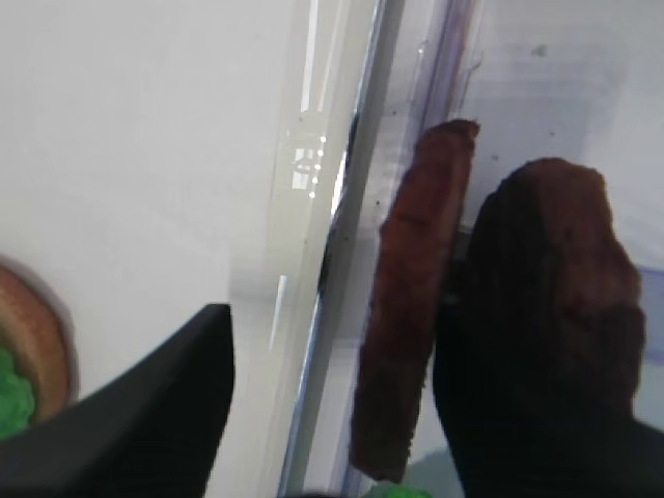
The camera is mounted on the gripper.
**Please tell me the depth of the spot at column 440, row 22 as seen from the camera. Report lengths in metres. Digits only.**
0.17

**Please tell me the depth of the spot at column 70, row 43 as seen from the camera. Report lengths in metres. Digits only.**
0.18

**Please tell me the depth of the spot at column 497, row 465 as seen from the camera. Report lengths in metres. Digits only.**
0.06

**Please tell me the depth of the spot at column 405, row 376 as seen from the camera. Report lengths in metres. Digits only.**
0.11

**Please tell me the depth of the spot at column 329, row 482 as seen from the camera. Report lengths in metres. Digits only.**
0.20

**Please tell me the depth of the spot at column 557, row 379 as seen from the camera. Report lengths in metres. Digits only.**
0.09

